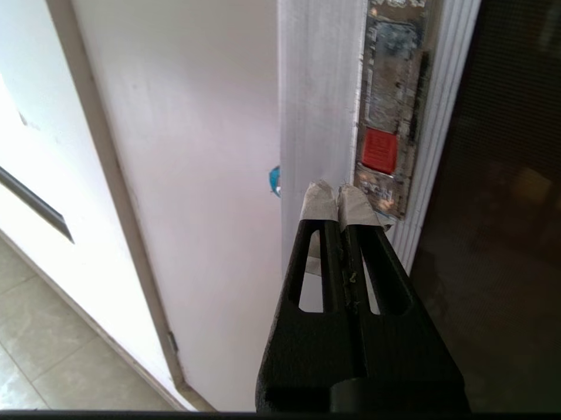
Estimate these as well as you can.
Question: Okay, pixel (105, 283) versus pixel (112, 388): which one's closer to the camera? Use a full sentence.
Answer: Of pixel (105, 283) and pixel (112, 388), nearest the camera position is pixel (105, 283).

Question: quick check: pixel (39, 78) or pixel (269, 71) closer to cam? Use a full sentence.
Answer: In the comparison between pixel (39, 78) and pixel (269, 71), the closer to the camera is pixel (269, 71).

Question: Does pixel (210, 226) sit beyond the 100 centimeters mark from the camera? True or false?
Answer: False.

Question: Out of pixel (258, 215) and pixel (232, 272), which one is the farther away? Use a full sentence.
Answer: Seen from the camera, of pixel (258, 215) and pixel (232, 272) the further one is pixel (232, 272).

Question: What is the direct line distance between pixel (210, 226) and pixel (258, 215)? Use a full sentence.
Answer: In the real scene, pixel (210, 226) and pixel (258, 215) are separated by 13.3 centimeters, point to point.

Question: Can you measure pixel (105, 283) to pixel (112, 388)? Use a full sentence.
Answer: The distance from pixel (105, 283) to pixel (112, 388) is 61.3 centimeters.

